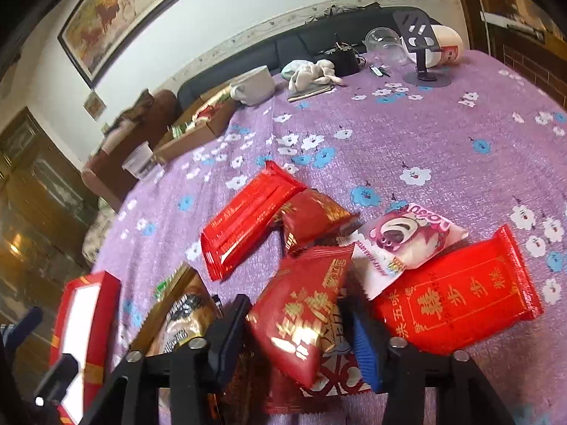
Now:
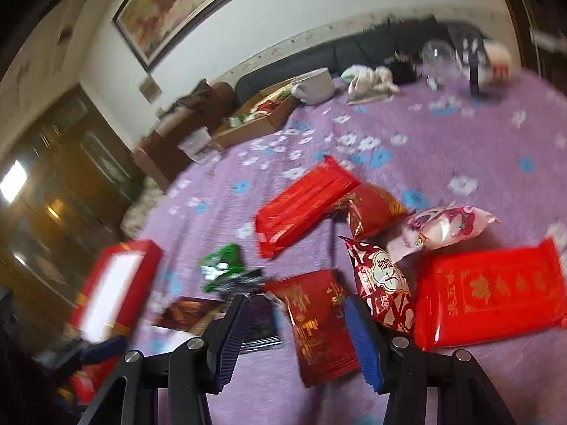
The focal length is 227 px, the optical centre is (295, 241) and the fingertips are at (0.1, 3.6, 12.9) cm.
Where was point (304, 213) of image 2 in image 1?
[249, 227]
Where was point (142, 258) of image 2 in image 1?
[100, 290]
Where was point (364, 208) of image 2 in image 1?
[298, 218]
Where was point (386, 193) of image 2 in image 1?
[325, 198]
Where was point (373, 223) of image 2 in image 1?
[308, 234]
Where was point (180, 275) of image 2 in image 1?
[139, 305]
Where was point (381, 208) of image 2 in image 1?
[319, 216]
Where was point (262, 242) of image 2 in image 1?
[211, 264]
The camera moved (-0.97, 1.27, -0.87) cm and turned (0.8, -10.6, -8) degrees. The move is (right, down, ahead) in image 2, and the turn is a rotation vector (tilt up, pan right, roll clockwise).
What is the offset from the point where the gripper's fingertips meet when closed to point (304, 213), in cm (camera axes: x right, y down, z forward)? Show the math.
Match in image 1: (249, 227)
Lens distortion: small
Corrected for the turn = (249, 227) rotated by (-0.8, 10.6, 8) degrees = (294, 227)
Shift in y = 227 - 213 = 14 px
Pixels from centre = 227 - 241 = -14 px
Depth = (focal length * move down - pixels from centre * move ahead) / shift = (227 * 1.27 - (-14) * (-0.87)) / 14 = (288.29 - 12.18) / 14 = 276.11 / 14 = 19.7 cm
Right of the camera = (x - centre x) * depth / focal length = (304 - 295) * 19.7 / 227 = 0.8 cm
Down from the camera = (y - centre y) * depth / focal length = (213 - 241) * 19.7 / 227 = -2.4 cm
From the fingertips = (right, down, depth) - fingertips = (0.8, -2.4, 19.7) - (0.1, 3.6, 12.9) = (0.7, -6.0, 6.8) cm
Between the fingers? no
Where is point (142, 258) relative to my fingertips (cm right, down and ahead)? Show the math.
Match in image 1: (100, 290)
Lens distortion: too large to triangulate
Depth ~ 25.3 cm
Right of the camera ~ -20.5 cm
Down from the camera ~ 2.2 cm
From the fingertips = (right, down, depth) - fingertips = (-20.5, 2.2, 25.3) - (0.1, 3.6, 12.9) = (-20.6, -1.4, 12.4) cm
Between the fingers? no
